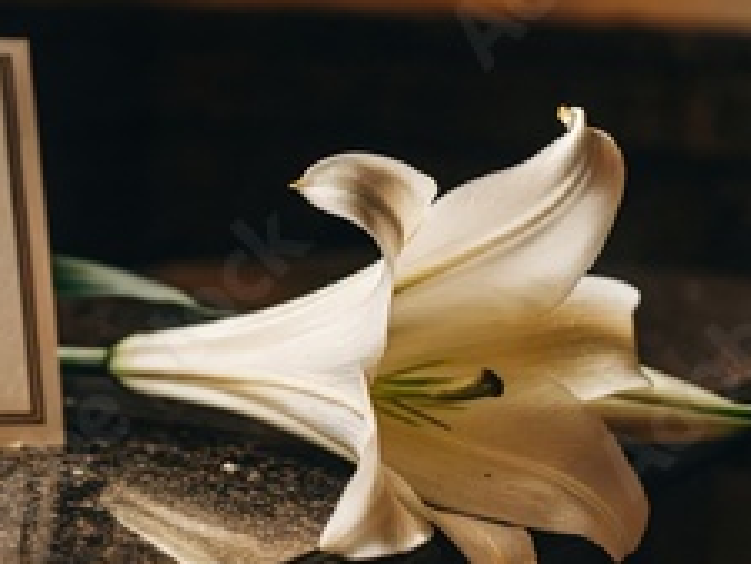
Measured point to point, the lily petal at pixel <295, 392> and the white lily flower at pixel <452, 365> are 5.0 centimetres apart.
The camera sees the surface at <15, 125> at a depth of 102.9 centimetres.
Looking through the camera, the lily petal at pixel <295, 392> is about 93.4 centimetres away.
